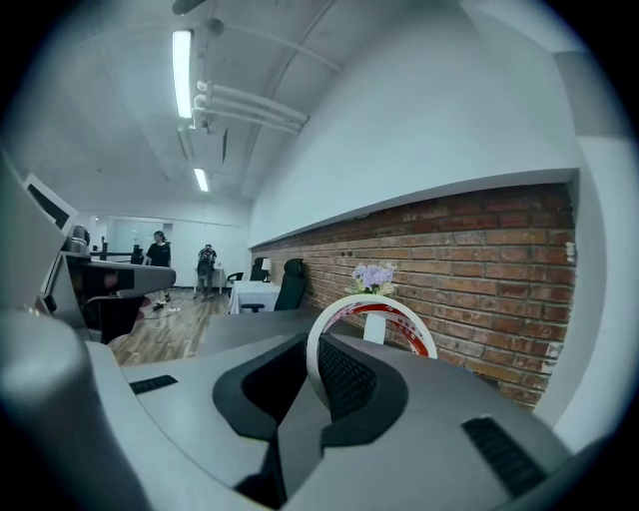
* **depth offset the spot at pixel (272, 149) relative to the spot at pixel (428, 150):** 1.845 metres
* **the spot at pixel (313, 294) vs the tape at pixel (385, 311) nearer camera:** The tape at pixel (385, 311)
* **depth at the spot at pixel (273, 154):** 2.391 metres
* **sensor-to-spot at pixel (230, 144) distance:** 2.085 metres
